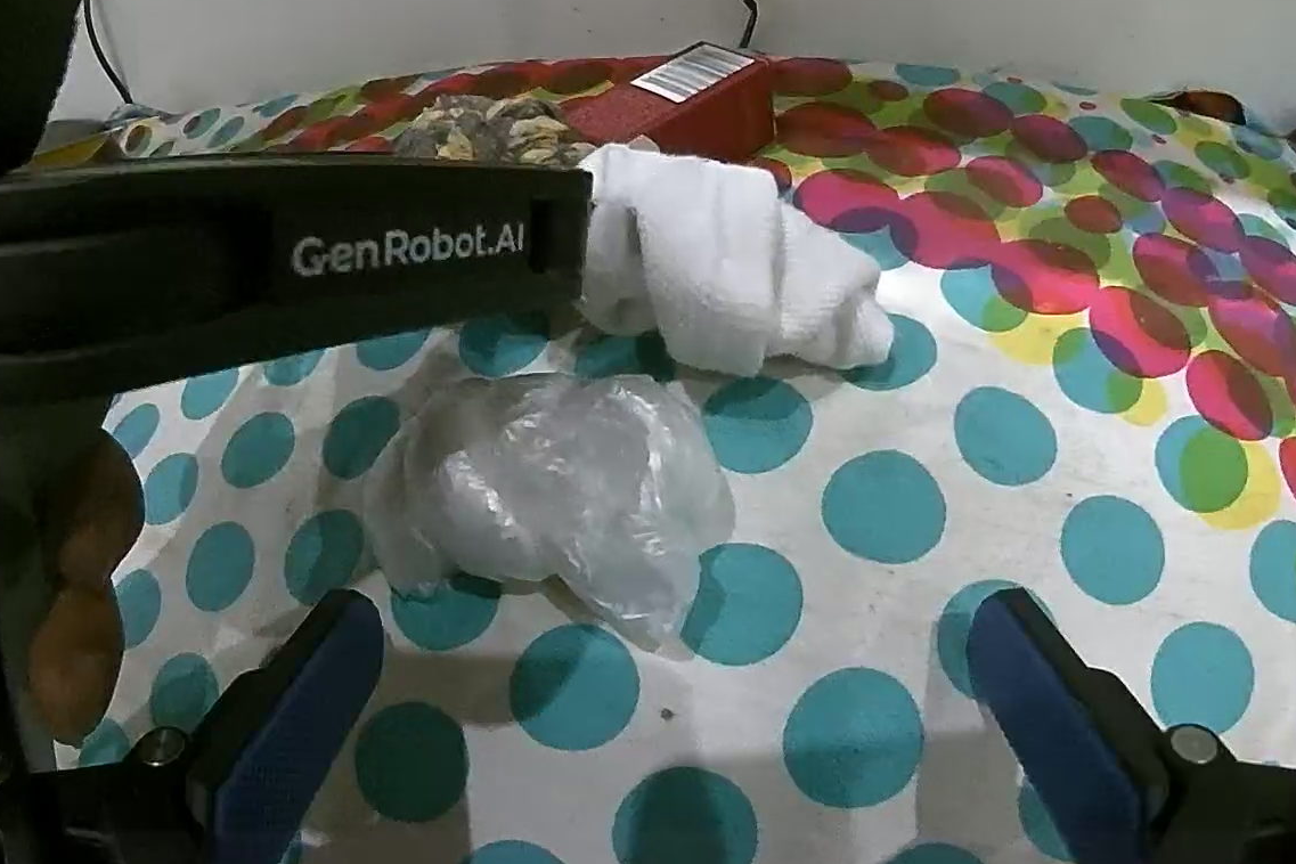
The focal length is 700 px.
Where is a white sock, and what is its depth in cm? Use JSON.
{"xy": [736, 275], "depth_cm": 13.1}
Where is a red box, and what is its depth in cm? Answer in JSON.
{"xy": [702, 104], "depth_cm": 18.2}
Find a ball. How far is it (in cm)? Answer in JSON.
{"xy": [486, 132], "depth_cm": 16.3}
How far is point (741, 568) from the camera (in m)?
0.130
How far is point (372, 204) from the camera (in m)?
0.067
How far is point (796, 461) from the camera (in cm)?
14.2
